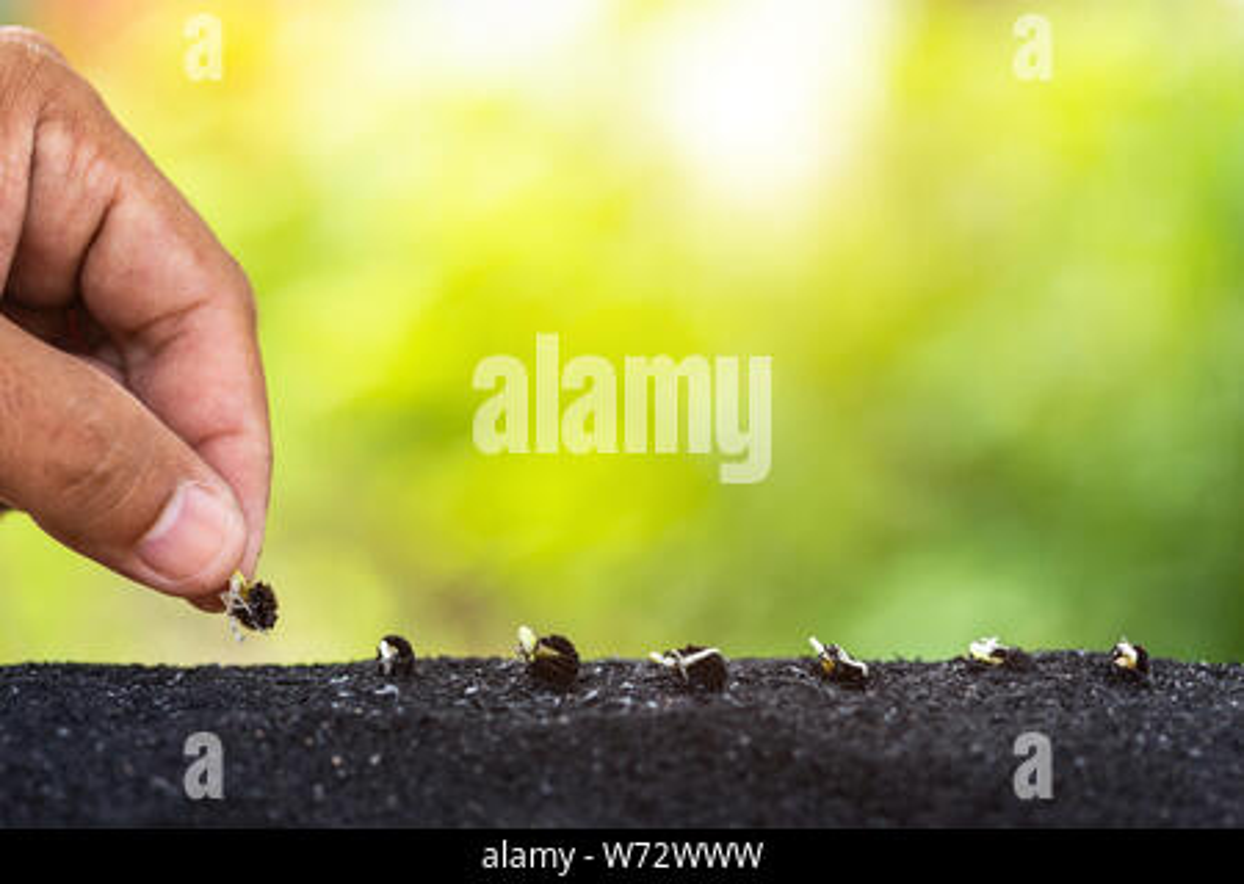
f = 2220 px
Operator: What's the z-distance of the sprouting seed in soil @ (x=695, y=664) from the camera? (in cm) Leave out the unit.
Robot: 33.4
